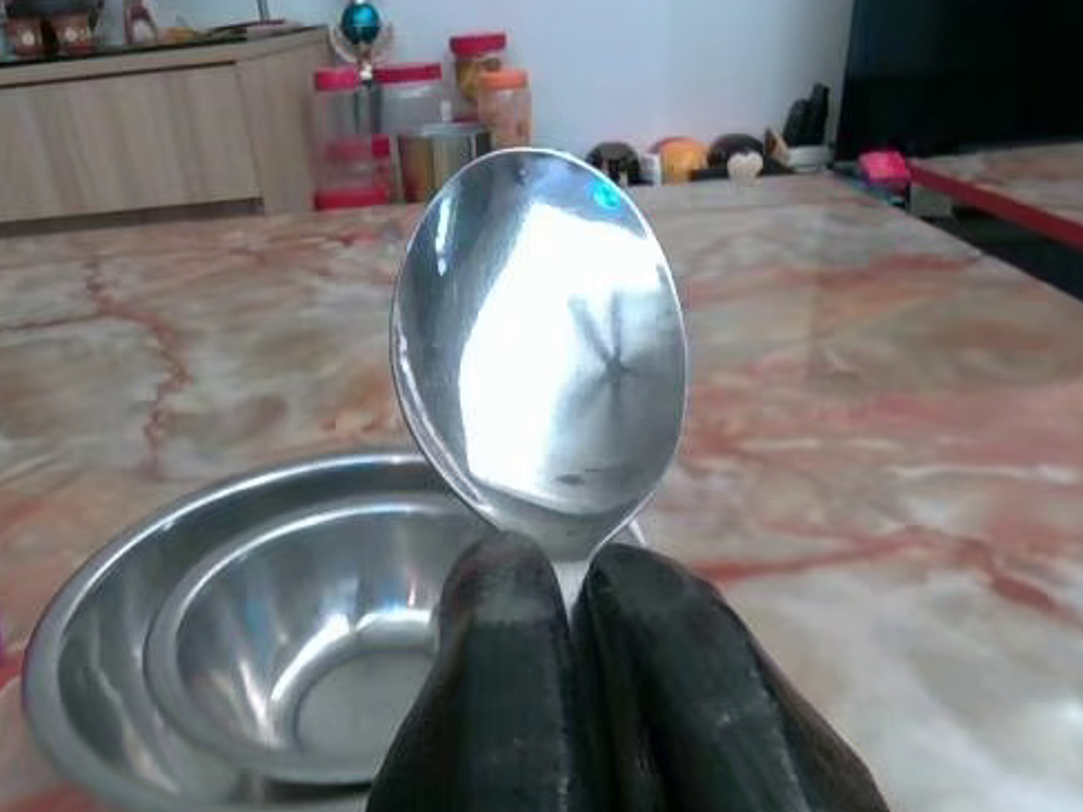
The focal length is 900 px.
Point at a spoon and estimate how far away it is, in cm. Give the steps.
Position in the image: (534, 323)
Endpoints: (422, 220), (664, 471)
Size in pixels = √((664 − 422)² + (471 − 220)²) = 349 px
True size ≈ 4.6 cm
Distance from the camera = focal length × true size / size in pixels = 900 × 4.6 / 349 = 11.9 cm
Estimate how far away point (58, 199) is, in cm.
103.0
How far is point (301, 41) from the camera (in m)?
1.18
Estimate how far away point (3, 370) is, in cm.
56.5
